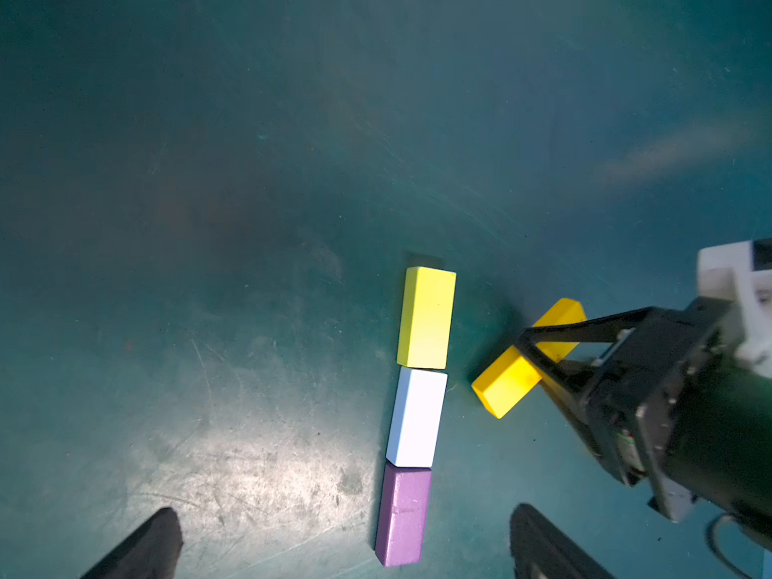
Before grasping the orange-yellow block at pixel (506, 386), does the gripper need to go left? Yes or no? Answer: No
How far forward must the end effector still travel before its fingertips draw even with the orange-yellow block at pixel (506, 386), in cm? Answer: 11.6 cm
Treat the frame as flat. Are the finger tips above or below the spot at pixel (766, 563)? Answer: Above
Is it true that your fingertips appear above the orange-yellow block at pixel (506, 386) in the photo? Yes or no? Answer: No
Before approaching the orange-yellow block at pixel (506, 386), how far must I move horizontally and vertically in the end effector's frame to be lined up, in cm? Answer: Right: 10.8 cm and down: 5.3 cm
